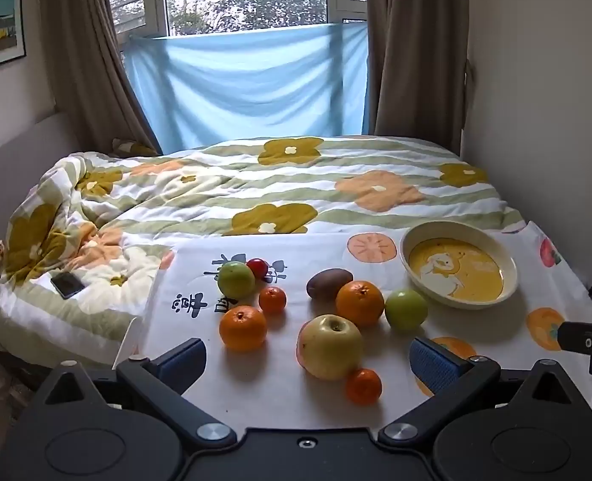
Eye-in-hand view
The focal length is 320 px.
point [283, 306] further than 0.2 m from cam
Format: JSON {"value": true}
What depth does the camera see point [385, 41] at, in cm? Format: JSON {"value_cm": 130.1}
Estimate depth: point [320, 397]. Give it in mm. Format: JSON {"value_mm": 316}
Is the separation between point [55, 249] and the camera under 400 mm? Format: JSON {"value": false}
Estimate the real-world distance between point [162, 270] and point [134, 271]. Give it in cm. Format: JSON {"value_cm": 38.4}
